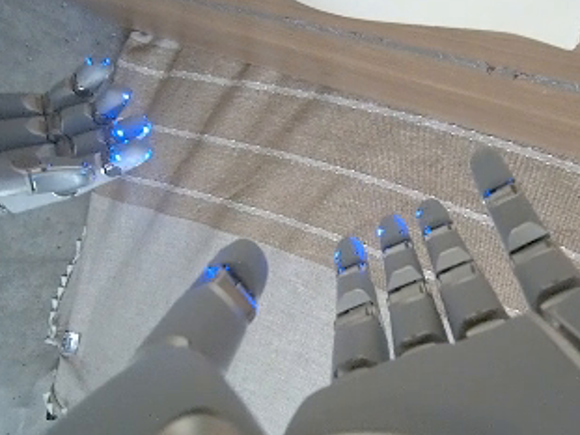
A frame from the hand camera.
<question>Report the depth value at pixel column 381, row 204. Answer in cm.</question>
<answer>69.2 centimetres.</answer>
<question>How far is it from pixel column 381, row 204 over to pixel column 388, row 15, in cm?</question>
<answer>40.2 centimetres.</answer>
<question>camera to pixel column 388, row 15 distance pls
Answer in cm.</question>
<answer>31.7 centimetres.</answer>
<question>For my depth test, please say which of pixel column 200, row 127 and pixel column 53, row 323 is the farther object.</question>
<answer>Pixel column 53, row 323.</answer>
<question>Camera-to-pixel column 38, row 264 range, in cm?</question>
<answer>108.5 centimetres.</answer>
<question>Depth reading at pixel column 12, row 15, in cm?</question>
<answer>91.5 centimetres.</answer>
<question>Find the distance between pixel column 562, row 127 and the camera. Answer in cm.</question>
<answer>41.3 centimetres.</answer>
